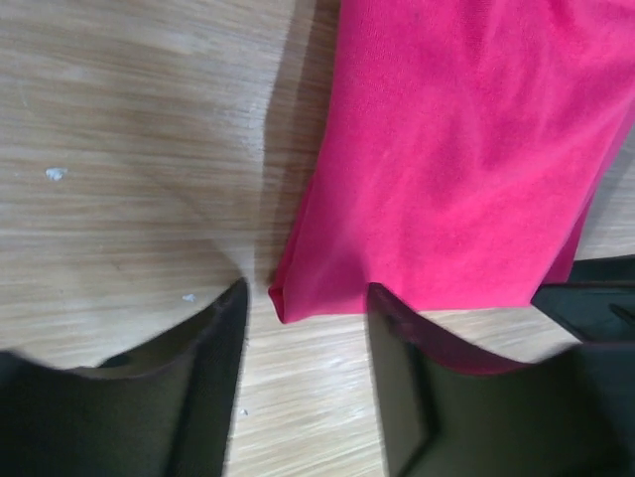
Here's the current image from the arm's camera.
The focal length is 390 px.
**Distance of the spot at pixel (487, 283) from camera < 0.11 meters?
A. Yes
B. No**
B

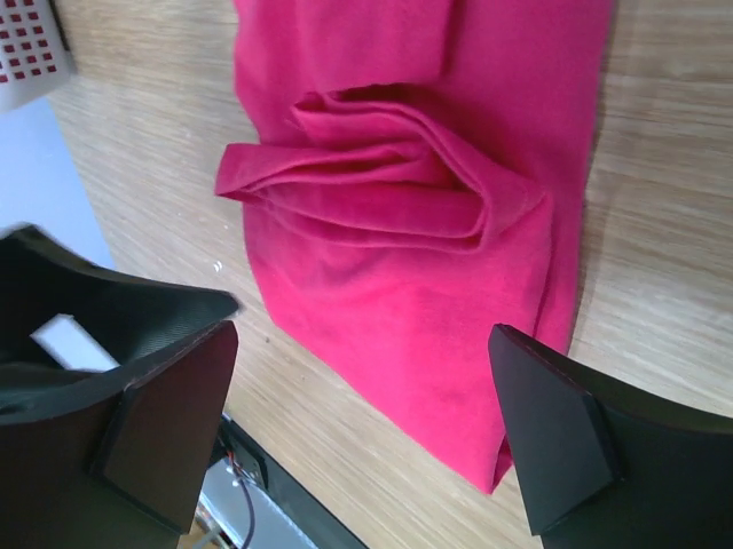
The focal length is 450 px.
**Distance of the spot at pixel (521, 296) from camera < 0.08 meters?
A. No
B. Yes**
A

